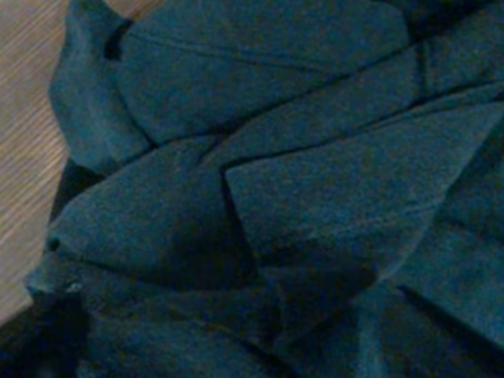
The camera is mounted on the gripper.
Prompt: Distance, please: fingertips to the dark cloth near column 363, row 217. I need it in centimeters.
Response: 4

